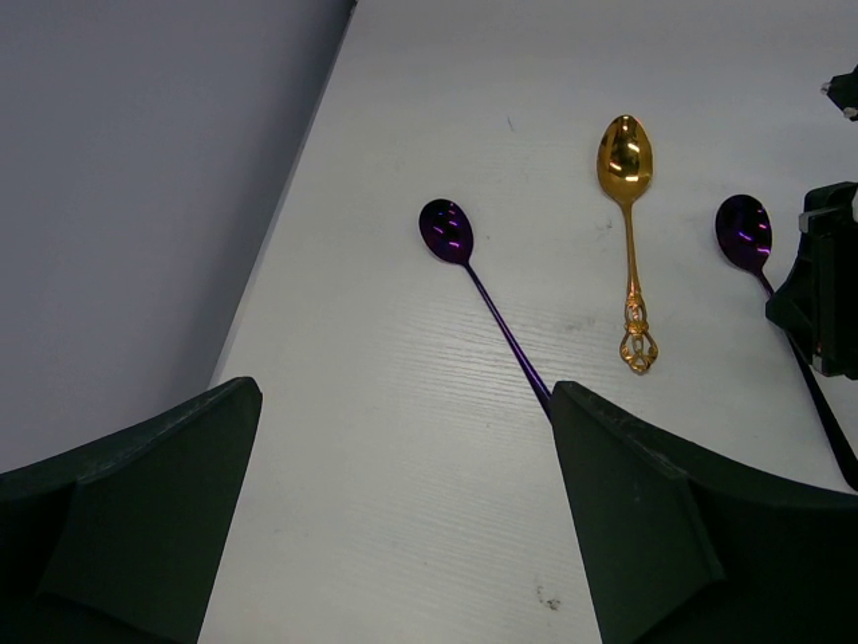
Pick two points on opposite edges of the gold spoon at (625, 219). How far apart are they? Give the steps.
Actual size ≈ 19.7 cm
Edges: (623, 115), (630, 368)
Size in pixels = sqrt((630 - 623)^2 + (368 - 115)^2) = 253 px
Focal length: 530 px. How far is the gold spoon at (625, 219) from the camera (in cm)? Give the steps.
Distance from the camera = focal length * actual size / size in pixels = 530 * 19.7 / 253 = 41.3 cm
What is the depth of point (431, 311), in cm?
41.4
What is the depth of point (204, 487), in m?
0.115
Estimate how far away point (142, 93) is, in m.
0.362
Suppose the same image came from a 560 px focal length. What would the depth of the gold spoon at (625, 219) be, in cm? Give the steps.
Distance from the camera = focal length * actual size / size in pixels = 560 * 19.7 / 253 = 43.6 cm
